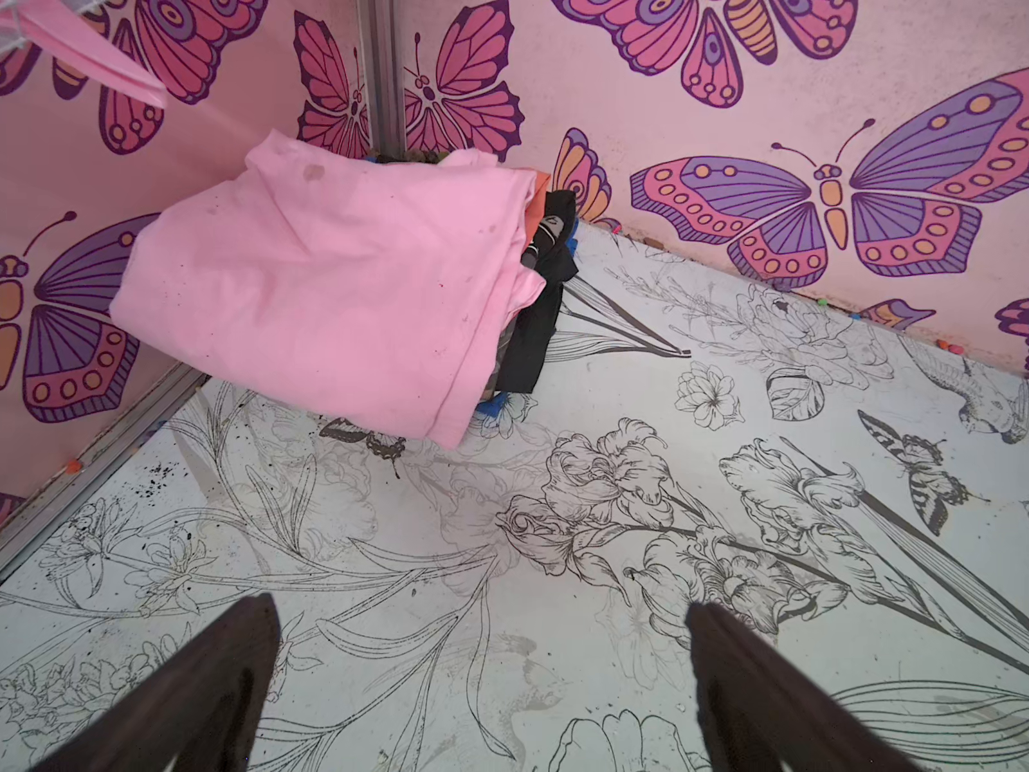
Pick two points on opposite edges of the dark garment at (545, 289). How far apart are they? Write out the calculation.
True size ≈ 18.0 cm
Edges: (516, 392), (573, 193)
Size in the image = √((573 - 516)² + (392 - 193)²) = 207 px
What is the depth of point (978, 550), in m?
0.298
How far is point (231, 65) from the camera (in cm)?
33.4
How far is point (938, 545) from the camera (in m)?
0.297
